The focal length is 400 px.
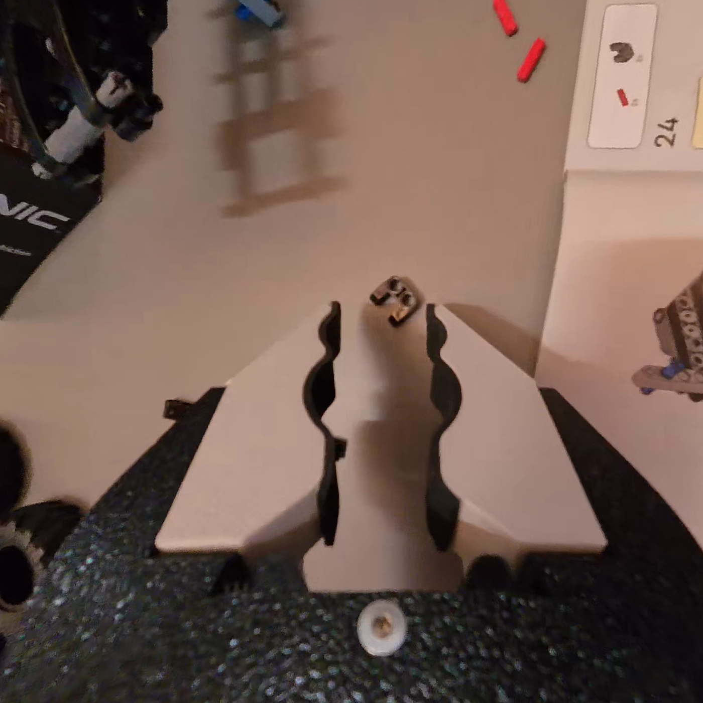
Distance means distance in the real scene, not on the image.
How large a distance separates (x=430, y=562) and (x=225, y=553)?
0.120m

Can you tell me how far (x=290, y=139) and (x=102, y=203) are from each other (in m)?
0.106

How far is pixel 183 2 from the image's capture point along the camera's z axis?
206mm

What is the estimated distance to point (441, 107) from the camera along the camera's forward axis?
6.45 inches

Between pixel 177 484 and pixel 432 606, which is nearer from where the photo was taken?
pixel 432 606

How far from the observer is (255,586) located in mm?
64

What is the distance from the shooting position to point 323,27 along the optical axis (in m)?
0.182

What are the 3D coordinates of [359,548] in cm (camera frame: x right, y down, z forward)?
(0.4, 8.2, 16.9)

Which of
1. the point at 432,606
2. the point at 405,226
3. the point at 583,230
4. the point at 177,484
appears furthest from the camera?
the point at 405,226

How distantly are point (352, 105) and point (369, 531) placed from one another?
0.597 ft

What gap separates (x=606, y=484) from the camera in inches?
2.72

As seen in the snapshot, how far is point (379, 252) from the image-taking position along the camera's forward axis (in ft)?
0.560

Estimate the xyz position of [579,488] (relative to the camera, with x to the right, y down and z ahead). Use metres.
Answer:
(0.041, 0.024, 0.069)

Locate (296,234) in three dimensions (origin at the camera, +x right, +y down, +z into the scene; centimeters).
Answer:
(-2.3, -5.2, 18.3)

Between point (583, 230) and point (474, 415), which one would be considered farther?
point (583, 230)

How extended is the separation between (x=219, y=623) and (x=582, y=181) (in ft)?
0.509

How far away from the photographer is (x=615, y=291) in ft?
0.418

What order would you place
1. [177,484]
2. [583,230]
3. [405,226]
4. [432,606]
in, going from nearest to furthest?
1. [432,606]
2. [177,484]
3. [583,230]
4. [405,226]

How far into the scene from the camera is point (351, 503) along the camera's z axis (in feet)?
0.561

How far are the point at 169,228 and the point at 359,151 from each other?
0.100 meters

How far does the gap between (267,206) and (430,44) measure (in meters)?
0.097

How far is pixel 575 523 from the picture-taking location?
2.50 inches

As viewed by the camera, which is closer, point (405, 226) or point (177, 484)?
point (177, 484)
